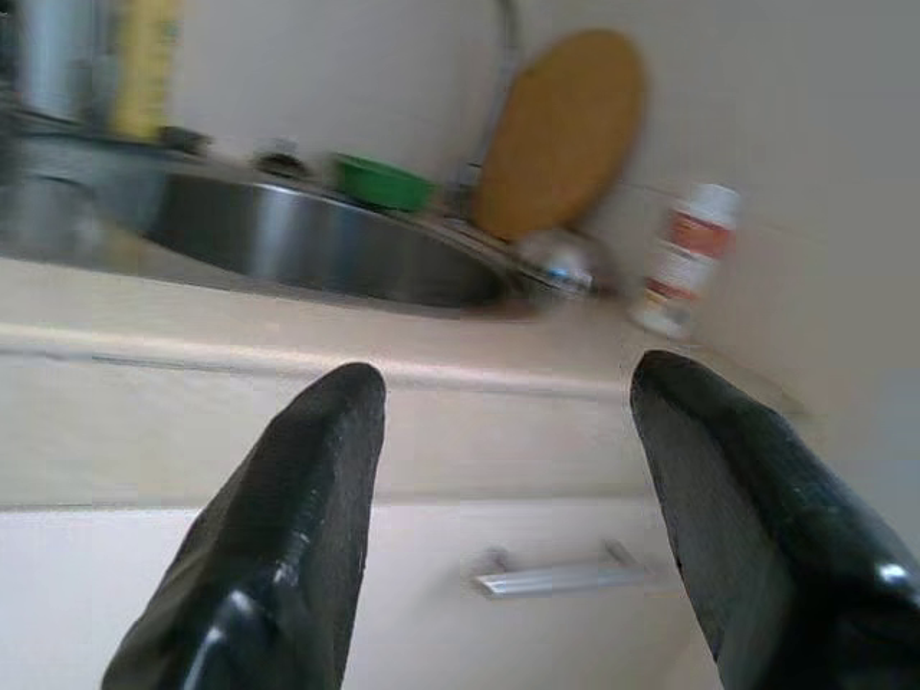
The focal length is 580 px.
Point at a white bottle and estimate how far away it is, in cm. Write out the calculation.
Location: (697, 237)
Edge pixels: (655, 330), (720, 186)
Span in the image = √((720 - 655)² + (330 - 186)²) = 158 px
True span ≈ 12.8 cm
Distance from the camera = focal length × true span / span in the image = 580 × 12.8 / 158 = 47.0 cm
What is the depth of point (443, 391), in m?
0.290
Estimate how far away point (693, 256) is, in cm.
47.8
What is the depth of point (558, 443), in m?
0.338
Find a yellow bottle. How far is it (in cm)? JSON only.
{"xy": [141, 72], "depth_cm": 61.4}
